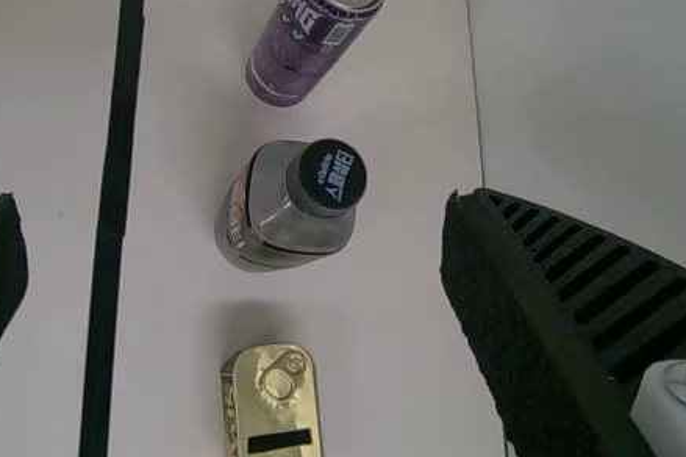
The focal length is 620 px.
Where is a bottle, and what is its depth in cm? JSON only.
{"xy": [288, 210], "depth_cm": 33.5}
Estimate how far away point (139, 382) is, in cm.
41.5
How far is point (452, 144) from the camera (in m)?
0.54
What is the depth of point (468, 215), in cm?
9.9
